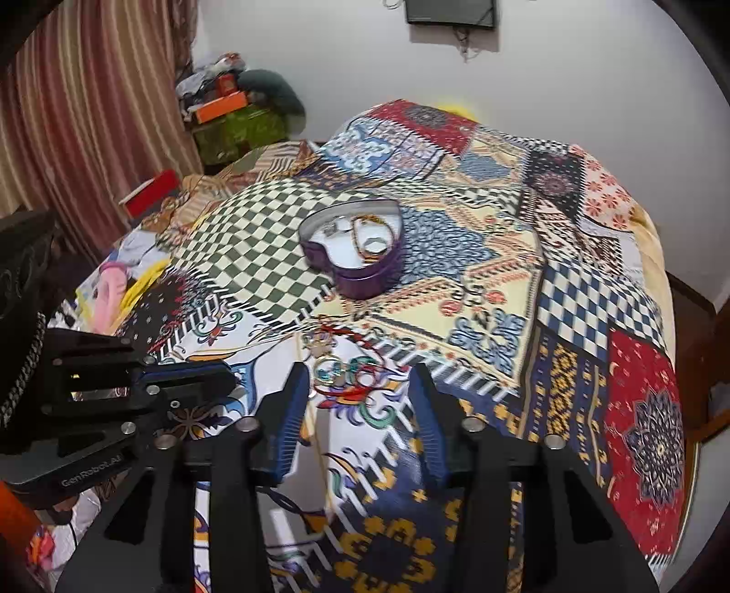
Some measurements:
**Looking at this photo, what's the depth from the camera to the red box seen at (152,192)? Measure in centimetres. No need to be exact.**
92 cm

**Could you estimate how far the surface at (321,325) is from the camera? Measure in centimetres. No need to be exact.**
19 cm

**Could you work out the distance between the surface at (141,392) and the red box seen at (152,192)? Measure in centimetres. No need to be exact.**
124 cm

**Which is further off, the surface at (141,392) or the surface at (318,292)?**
the surface at (318,292)

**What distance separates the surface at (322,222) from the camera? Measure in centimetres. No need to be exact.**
27 cm

